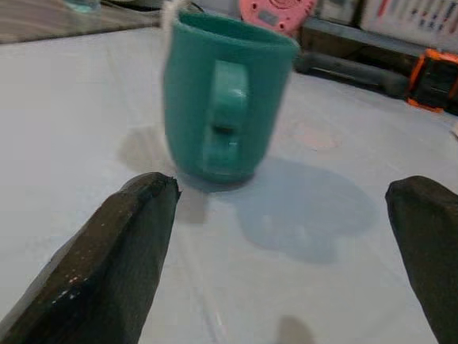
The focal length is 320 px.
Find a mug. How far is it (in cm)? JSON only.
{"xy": [230, 66], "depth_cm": 15.8}
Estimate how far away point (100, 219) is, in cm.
6.8
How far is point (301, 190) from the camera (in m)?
0.229
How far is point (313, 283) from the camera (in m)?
0.157
